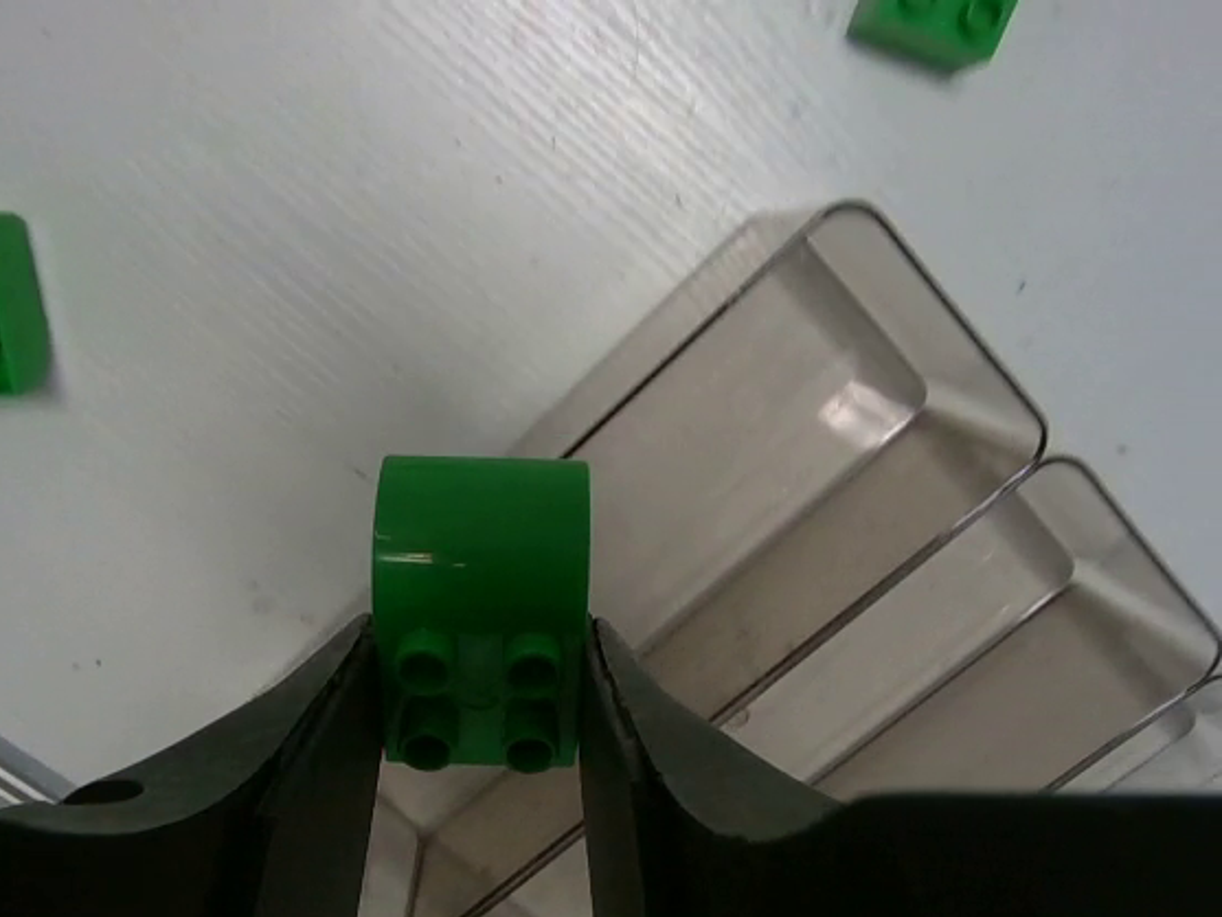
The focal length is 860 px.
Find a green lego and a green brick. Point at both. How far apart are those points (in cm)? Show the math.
Green lego: at (479, 538), depth: about 12.4 cm
Green brick: at (946, 34), depth: about 20.5 cm
Difference in the image plane: about 16.4 cm
Depth difference = 20.5 - 12.4 = 8.1 cm
Distance = sqrt(difference in the image plane^2 + depth difference^2) = sqrt(16.4^2 + 8.1^2) = 18.3 cm
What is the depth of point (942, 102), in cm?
22.6
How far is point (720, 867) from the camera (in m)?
0.047
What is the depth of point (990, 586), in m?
0.271
